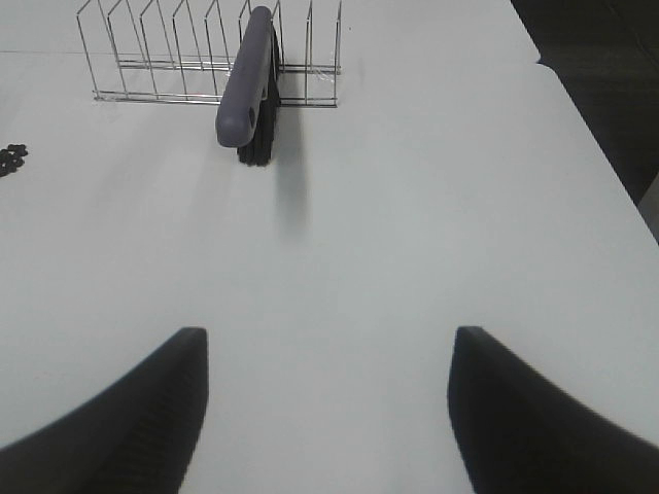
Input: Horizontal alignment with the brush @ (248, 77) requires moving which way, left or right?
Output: left
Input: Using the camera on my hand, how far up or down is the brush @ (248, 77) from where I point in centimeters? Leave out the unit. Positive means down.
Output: -3.6
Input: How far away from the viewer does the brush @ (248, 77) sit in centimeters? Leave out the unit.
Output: 44.1
